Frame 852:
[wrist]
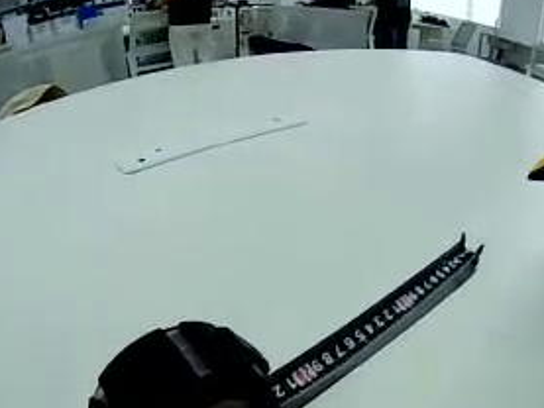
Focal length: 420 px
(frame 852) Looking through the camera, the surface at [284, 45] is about 1.75 m away.
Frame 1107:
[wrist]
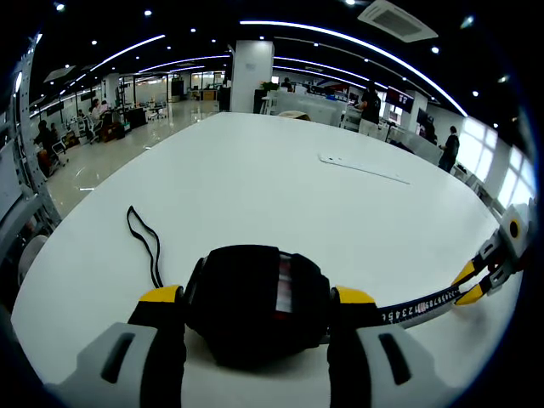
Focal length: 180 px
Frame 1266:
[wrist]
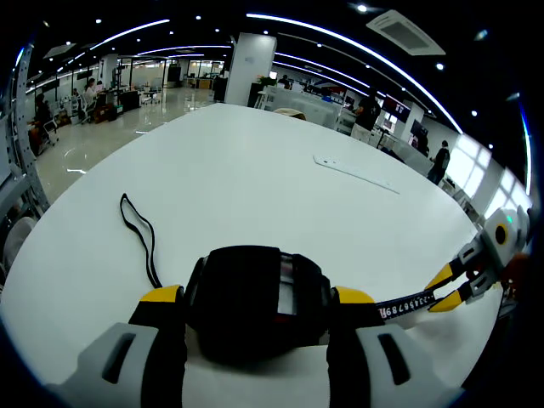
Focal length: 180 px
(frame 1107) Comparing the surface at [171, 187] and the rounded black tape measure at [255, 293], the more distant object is the surface at [171, 187].
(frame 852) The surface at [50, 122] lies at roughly 0.76 m from the camera.
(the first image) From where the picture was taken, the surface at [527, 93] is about 1.23 m away.
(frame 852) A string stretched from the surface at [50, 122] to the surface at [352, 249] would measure 0.70 m.
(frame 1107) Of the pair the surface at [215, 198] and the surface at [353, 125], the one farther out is the surface at [353, 125].
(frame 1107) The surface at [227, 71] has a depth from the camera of 4.40 m.
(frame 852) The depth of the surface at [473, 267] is 0.34 m.
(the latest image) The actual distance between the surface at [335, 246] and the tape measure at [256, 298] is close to 0.17 m.
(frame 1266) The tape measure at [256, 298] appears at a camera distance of 0.07 m.
